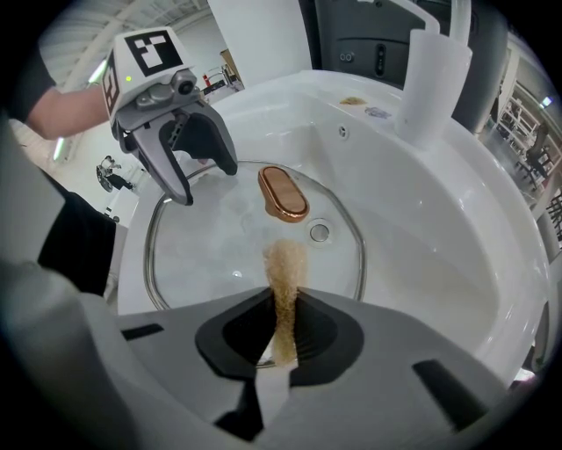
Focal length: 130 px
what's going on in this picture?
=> a gripper holds a tan, spongy-looking piece over a white sink with a clear lid in it, while a second gripper reaches in from the left.
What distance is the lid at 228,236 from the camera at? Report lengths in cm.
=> ~28.2 cm
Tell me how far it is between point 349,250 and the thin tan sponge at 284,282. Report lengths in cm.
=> ~18.3 cm
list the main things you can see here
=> white sink, clear lid, copper-coloured handle, two grippers, tan spongy piece, drain
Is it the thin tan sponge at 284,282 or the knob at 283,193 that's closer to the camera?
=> The thin tan sponge
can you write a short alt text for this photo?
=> two grippers working over a clear lid in a white sink.
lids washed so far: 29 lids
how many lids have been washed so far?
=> 29 lids have been washed so far.
